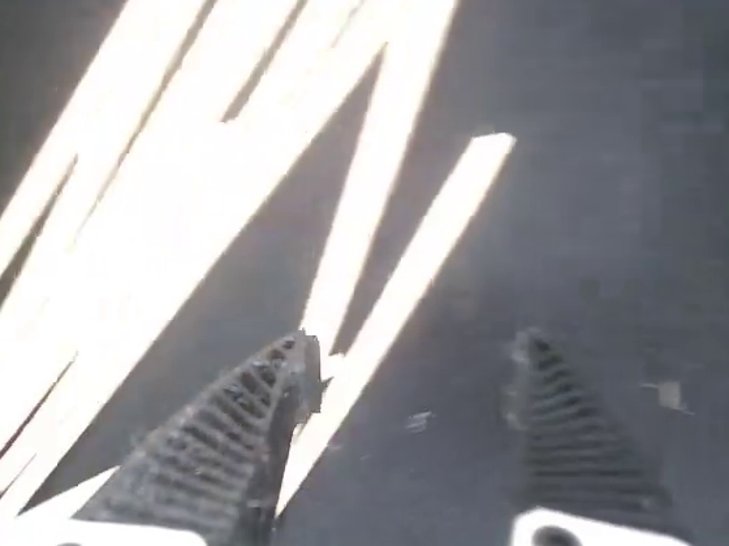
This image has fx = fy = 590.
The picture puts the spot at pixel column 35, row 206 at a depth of 14cm.
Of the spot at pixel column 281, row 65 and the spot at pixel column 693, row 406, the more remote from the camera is the spot at pixel column 693, row 406.
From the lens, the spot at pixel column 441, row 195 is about 14cm away.
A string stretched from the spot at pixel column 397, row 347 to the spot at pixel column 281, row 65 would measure 7cm.
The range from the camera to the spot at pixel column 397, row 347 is 15cm.
